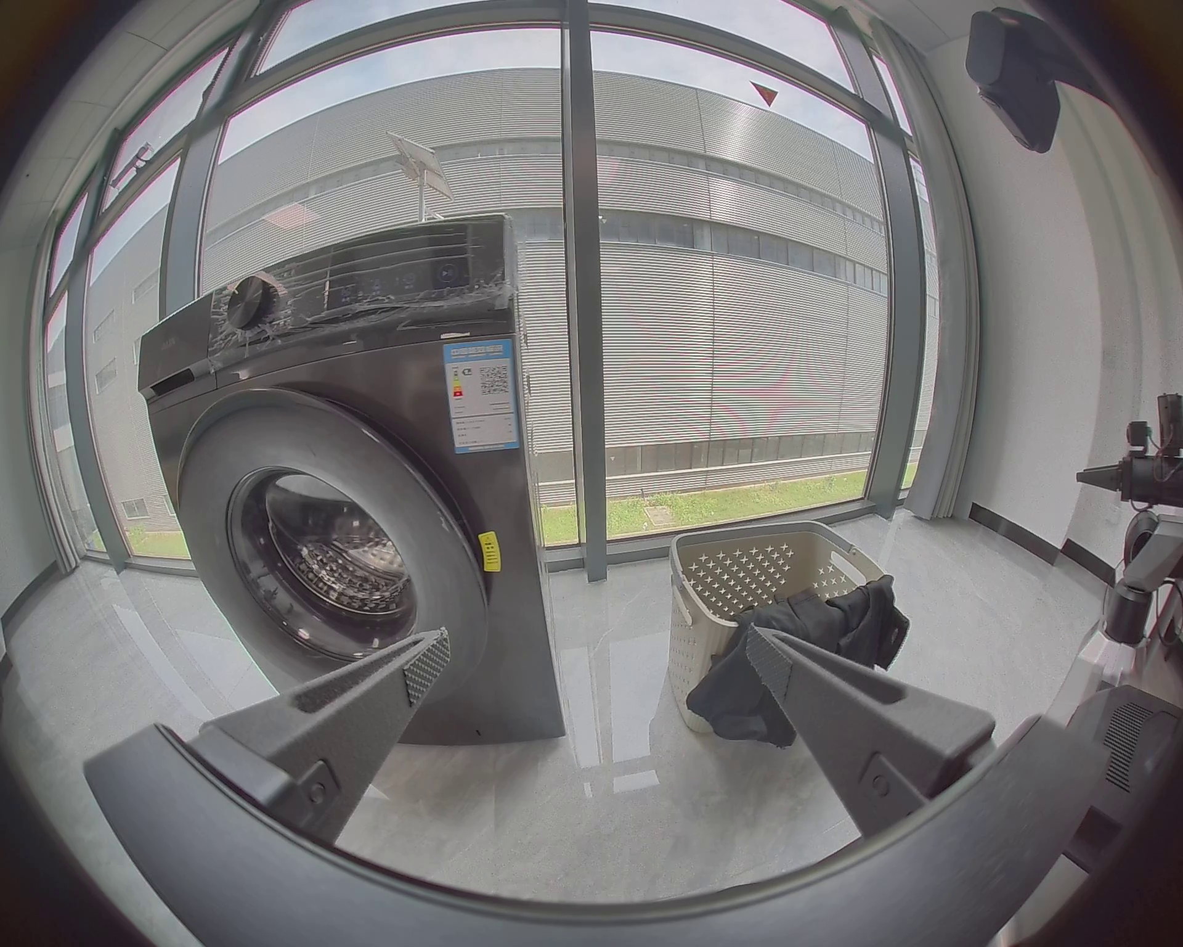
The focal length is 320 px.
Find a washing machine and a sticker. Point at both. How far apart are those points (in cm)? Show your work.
Washing machine: at (339, 419), depth ≈ 24.2 cm
Sticker: at (478, 370), depth ≈ 29.0 cm
Gap across the image ≈ 13.0 cm
Depth gap = 29.0 - 24.2 = 4.8 cm
Distance = √(gap across the image² + depth gap²) = √(13.0² + 4.8²) = 13.9 cm
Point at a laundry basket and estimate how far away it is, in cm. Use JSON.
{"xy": [724, 573], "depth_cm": 65.2}
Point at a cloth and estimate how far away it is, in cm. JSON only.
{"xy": [860, 626], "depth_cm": 37.8}
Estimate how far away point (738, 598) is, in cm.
67.8
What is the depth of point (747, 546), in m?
0.636
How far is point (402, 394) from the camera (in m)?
0.283
